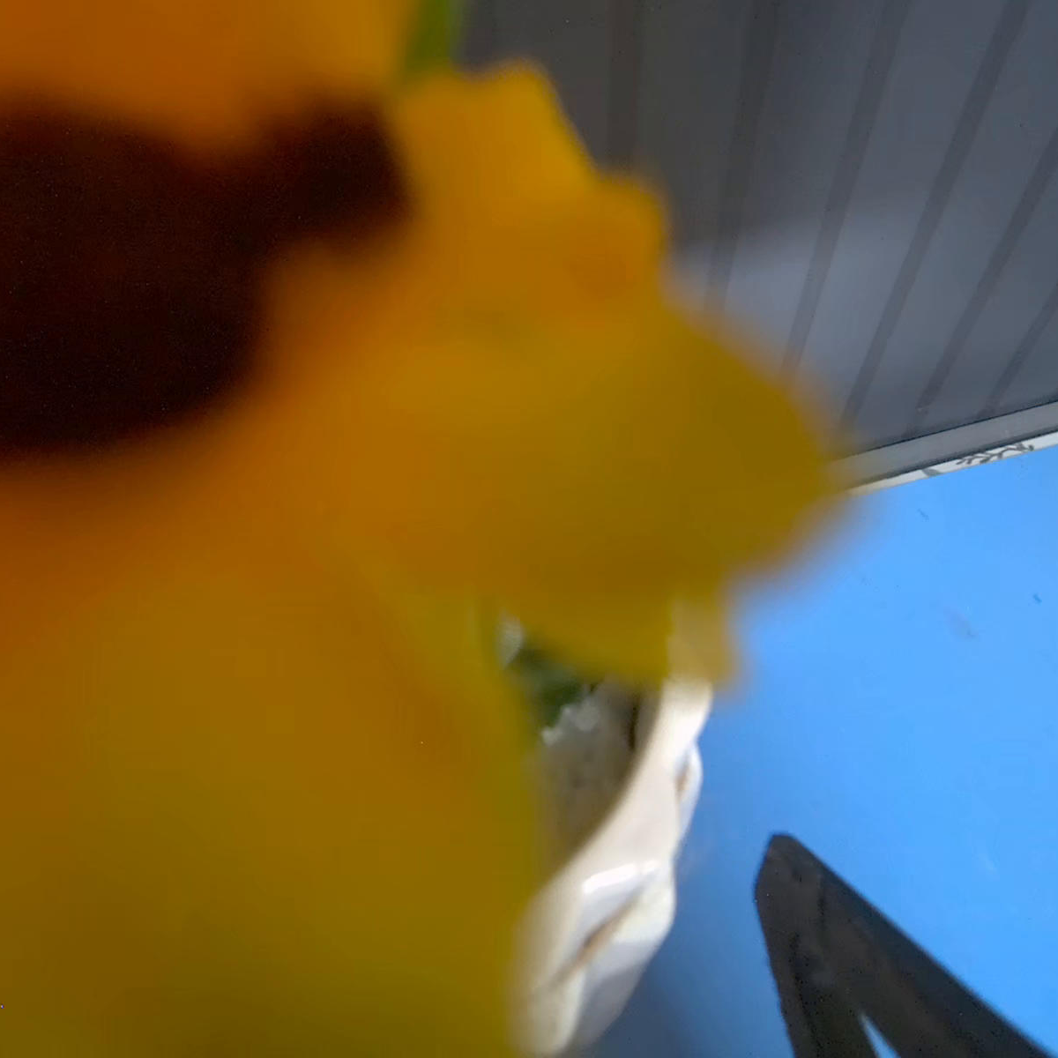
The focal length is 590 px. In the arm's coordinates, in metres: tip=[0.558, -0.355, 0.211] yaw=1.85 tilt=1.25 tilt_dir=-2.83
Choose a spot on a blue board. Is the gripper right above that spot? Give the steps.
Blue board: pixel (1019, 714)
Spot straight below the gripper: (485, 931)
Error right in the image ≈ 0.126 m
Error up in the image ≈ 0.037 m
Image right, in the arm's axes = (cos(yaw), sin(yaw)) = (cos(1.85), sin(1.85)) = (-0.276, 0.961)
Image up, in the arm's axes = (-sin(yaw), cos(yaw)) = (-0.961, -0.276)
Move = error right * image right + error up * image up = 0.126 * (-0.276, 0.961) + 0.037 * (-0.961, -0.276) = (-0.070, 0.111) m
Target = tip + move = (0.558, -0.355) + (-0.070, 0.111) = (0.488, -0.244) m
Distance to move = sqrt((-0.070)^2 + 0.111^2) = 0.131 m
Lined up (within 0.02 m)? 0.131 >= 0.02, so no
